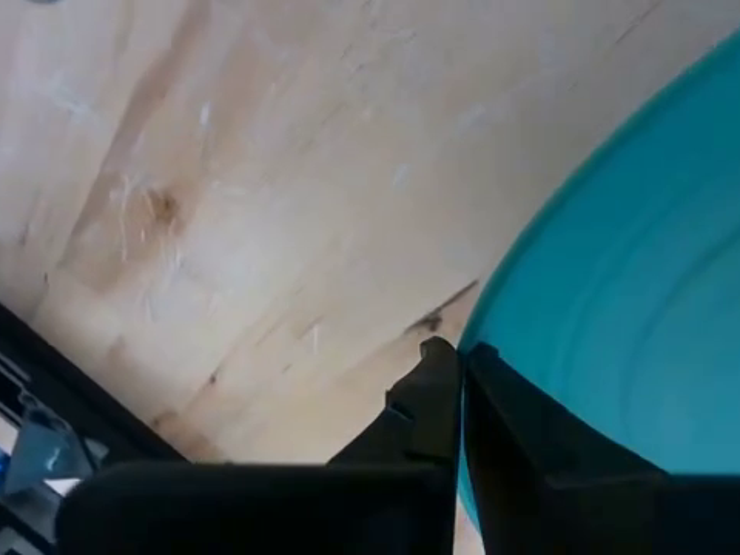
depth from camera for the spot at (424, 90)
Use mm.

141 mm or so.

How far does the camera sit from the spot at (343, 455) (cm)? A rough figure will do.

The camera is 6 cm from the spot at (343, 455).

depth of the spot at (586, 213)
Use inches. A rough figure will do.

It's roughly 5 in from the lens.

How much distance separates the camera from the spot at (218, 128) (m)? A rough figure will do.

About 0.18 m.

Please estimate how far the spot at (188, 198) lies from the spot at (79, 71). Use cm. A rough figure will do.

6 cm or so.

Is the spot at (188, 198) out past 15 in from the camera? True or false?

false

